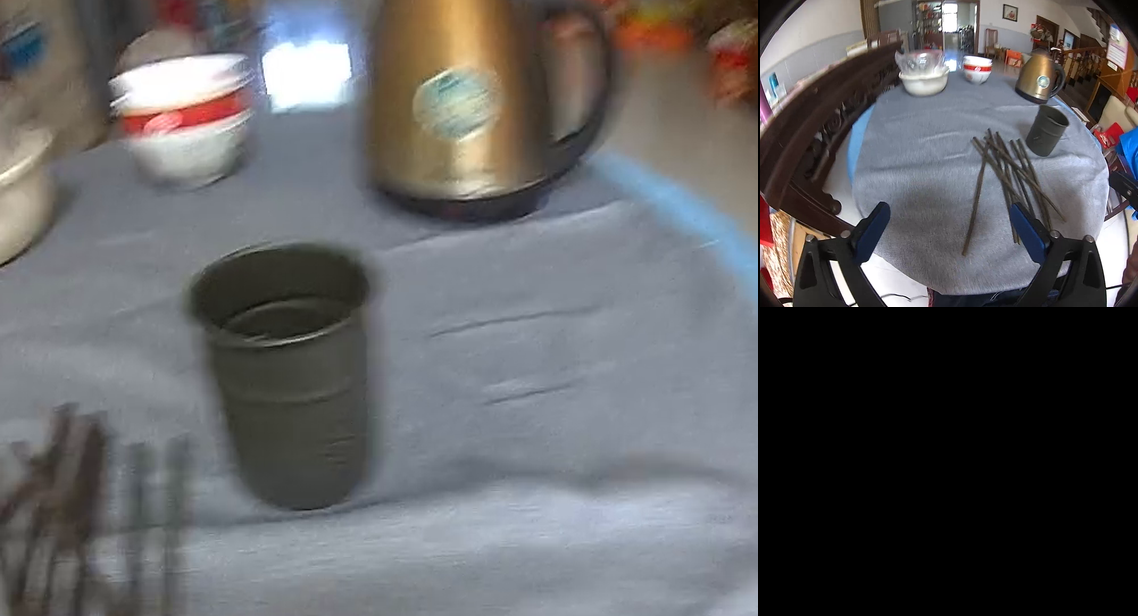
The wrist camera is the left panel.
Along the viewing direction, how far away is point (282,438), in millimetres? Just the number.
288
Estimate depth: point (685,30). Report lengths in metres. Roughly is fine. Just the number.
3.79
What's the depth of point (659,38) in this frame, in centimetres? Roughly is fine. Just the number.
381
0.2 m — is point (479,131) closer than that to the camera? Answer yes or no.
no
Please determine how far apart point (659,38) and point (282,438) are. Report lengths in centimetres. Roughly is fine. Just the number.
431
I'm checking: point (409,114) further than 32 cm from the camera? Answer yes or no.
yes
